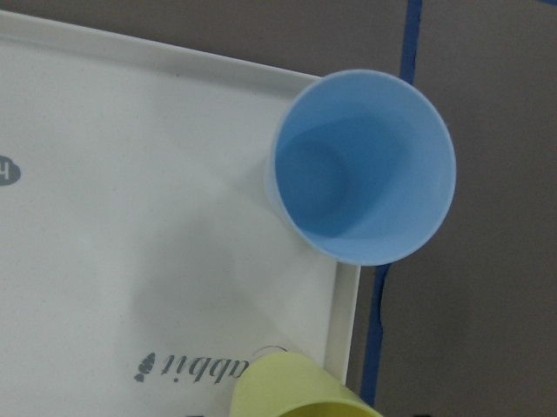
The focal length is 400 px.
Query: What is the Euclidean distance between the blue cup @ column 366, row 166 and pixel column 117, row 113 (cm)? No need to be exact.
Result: Around 14 cm.
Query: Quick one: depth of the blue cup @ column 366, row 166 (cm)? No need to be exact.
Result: Roughly 22 cm.
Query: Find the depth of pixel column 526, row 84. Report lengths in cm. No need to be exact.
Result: That's 27 cm.
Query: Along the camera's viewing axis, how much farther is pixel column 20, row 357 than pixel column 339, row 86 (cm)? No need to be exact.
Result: About 4 cm further away.
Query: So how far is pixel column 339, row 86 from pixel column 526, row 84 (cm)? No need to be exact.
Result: Around 17 cm, point to point.
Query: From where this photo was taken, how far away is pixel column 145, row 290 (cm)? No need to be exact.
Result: 22 cm or so.
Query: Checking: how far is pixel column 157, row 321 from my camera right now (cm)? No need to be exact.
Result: I'd say 22 cm.
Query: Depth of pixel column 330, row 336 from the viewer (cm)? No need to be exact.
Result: 24 cm or so.
